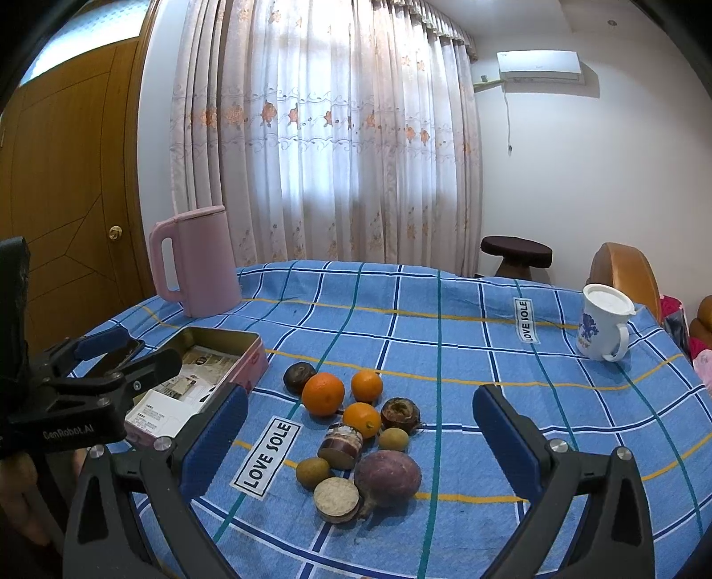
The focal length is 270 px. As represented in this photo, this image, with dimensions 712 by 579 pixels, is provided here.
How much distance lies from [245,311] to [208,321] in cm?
8.2

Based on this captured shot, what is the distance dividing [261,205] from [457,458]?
1.198 m

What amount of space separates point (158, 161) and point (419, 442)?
1.220 meters

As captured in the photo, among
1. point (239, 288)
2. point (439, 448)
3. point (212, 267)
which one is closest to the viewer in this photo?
point (439, 448)

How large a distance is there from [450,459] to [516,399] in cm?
11.7

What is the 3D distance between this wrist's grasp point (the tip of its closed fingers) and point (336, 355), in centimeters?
24.8

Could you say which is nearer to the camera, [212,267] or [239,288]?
[212,267]

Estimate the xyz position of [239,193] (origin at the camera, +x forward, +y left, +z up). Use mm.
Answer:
(1009, 506, 476)

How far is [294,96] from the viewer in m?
0.998

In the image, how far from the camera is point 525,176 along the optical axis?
1915 mm

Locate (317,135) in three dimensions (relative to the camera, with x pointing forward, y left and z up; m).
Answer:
(1.168, 0.211, 0.856)

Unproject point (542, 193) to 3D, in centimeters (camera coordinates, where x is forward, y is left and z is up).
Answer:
(186.5, -161.7, 99.2)

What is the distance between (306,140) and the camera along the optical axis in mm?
1166

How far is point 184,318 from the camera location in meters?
0.495

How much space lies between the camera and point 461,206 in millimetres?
2079

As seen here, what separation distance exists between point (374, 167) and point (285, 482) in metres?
1.526

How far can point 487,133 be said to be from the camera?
1976 millimetres

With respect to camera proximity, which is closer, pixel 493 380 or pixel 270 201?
pixel 493 380

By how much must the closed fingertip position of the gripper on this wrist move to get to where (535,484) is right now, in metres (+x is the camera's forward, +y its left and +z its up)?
(-0.076, -0.049, -0.014)

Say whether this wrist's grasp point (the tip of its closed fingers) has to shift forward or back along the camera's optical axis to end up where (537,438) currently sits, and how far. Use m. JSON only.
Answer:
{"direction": "back", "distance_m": 0.064}

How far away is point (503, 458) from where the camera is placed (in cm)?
7.4

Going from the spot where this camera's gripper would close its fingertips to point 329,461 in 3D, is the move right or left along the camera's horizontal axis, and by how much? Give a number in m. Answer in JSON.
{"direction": "left", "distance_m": 0.027}

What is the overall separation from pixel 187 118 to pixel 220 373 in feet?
3.382

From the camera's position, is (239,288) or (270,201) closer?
(239,288)

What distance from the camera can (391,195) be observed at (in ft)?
5.054

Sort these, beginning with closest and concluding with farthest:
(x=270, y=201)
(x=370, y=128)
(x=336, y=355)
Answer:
(x=336, y=355)
(x=270, y=201)
(x=370, y=128)

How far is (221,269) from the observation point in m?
0.498
